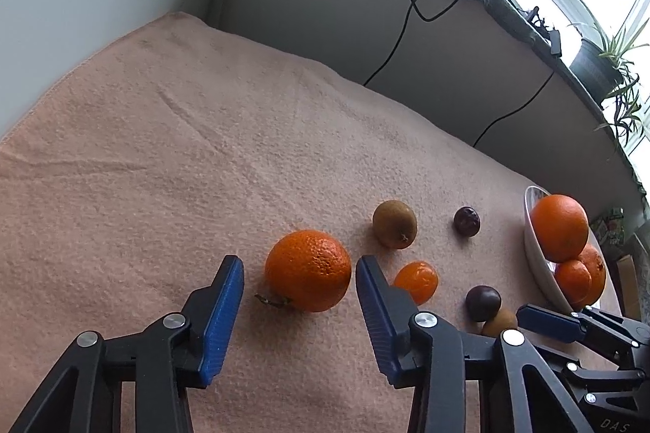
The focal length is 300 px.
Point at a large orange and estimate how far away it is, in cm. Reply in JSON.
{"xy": [307, 267], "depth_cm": 11.4}
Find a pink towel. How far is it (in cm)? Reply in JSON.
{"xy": [192, 144], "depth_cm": 17.0}
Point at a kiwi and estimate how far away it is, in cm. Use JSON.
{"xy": [395, 227], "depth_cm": 16.8}
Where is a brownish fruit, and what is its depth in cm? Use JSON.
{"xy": [504, 321], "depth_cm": 14.9}
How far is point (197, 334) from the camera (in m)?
0.072
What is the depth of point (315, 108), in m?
0.242
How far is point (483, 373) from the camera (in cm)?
6.0
